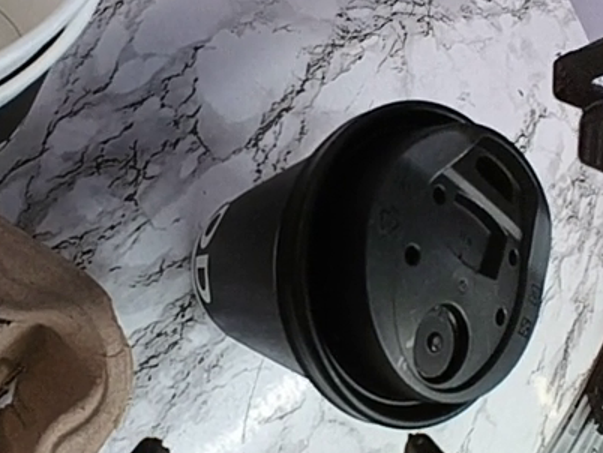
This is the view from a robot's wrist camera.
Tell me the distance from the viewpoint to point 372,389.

11.7 centimeters

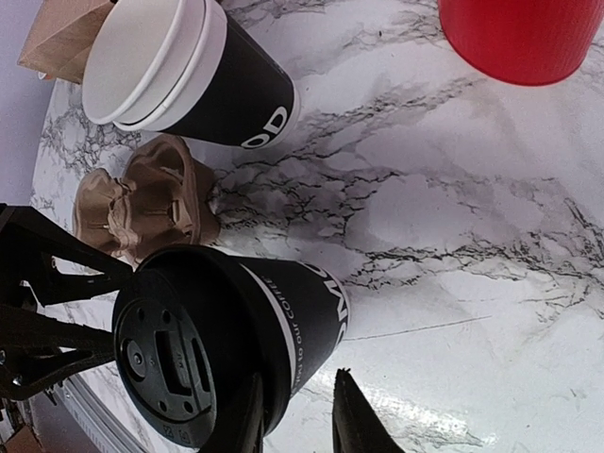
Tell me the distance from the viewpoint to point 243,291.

10.1 centimeters

